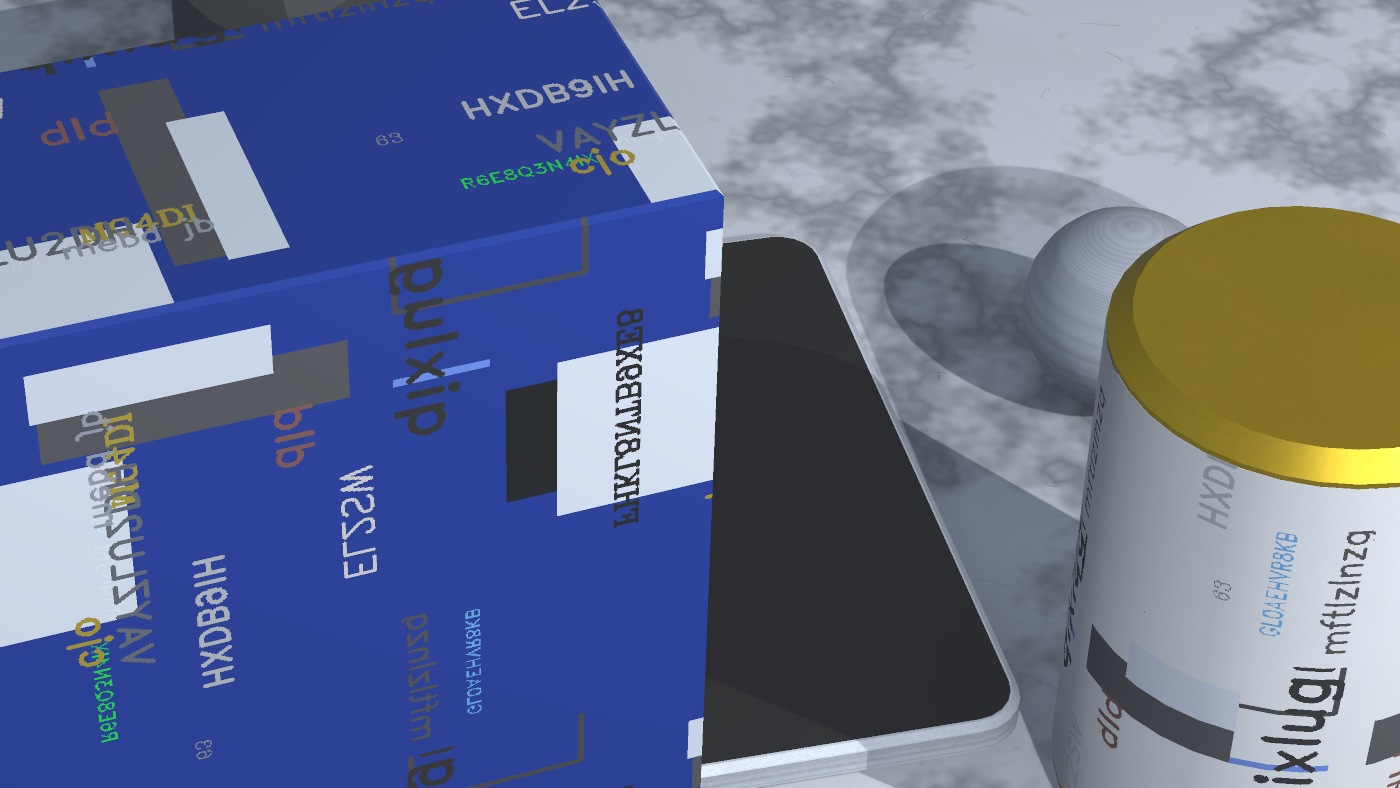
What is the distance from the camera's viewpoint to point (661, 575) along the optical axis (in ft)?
1.648

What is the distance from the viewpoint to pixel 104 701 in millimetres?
477

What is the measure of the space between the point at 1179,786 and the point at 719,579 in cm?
11.2

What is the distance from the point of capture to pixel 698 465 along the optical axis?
491 mm

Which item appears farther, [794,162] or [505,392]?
[794,162]

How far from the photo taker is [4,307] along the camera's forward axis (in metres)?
0.439

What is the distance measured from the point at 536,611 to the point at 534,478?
2.5cm

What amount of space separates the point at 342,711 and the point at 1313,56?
428 millimetres

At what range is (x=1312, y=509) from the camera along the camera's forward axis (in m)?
0.573

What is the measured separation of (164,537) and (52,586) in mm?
16

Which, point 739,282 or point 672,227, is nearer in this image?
point 672,227

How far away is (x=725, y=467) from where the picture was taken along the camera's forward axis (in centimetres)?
71.7

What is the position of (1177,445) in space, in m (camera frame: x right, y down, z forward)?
(0.079, 0.009, 0.580)

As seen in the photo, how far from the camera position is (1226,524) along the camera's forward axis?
58.2 centimetres

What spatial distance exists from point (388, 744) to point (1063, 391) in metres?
0.282

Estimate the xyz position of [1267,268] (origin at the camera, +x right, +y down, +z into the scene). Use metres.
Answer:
(0.098, -0.022, 0.606)

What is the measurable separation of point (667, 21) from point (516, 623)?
1.247 ft

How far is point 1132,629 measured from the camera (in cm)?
61.1

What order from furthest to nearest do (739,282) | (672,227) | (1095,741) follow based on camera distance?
1. (739,282)
2. (1095,741)
3. (672,227)

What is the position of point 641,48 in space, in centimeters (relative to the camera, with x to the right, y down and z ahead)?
(-1.4, -8.3, 84.7)

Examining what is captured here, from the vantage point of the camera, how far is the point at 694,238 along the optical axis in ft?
1.525

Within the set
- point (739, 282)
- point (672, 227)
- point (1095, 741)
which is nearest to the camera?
point (672, 227)
